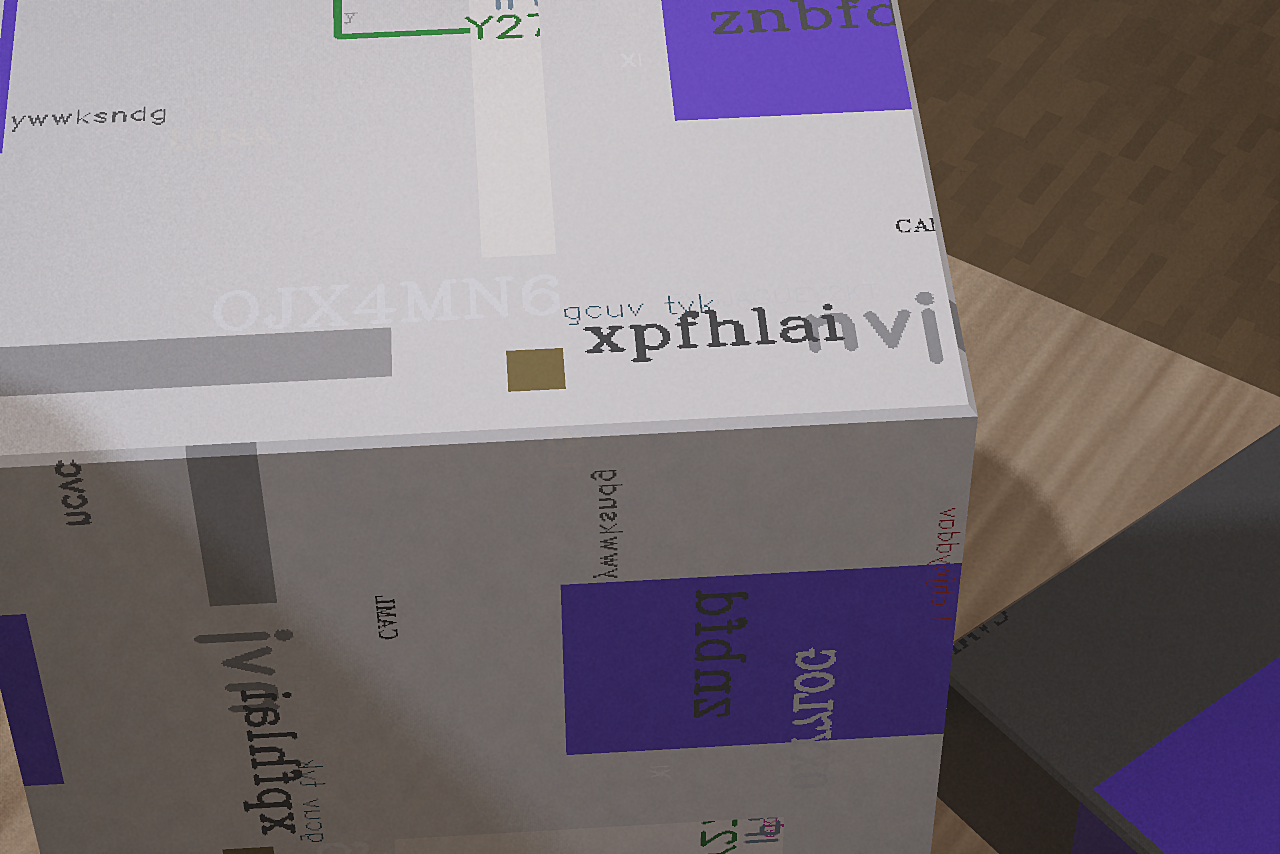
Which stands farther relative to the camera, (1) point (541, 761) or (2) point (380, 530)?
(1) point (541, 761)

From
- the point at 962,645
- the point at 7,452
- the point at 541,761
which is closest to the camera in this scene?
the point at 7,452

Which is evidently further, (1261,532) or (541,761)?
(1261,532)

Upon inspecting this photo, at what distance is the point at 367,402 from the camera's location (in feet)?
0.955

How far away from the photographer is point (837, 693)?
31.9cm

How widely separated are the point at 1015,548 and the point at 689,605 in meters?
0.196

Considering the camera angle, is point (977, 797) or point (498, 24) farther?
point (977, 797)

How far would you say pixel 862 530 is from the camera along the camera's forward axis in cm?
30.1

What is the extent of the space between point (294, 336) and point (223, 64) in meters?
0.040

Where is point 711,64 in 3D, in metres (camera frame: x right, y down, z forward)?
(0.007, -0.037, 0.323)

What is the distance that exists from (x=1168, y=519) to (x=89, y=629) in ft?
0.672

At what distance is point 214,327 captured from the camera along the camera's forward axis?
298 millimetres

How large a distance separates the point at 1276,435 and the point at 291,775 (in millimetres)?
202

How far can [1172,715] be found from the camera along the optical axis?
1.437 feet

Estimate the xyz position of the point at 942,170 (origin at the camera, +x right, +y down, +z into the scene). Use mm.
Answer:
(181, -154, 1899)

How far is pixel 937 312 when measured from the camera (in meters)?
0.299

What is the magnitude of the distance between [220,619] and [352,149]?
0.049m

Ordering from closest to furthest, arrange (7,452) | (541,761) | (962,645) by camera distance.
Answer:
(7,452), (541,761), (962,645)

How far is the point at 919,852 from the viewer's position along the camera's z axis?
34.1 cm

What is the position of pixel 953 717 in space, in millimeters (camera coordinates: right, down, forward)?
(44, 41, 447)

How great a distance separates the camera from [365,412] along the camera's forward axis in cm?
29.0

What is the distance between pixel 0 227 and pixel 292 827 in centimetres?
7.0

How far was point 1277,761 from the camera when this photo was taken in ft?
1.419
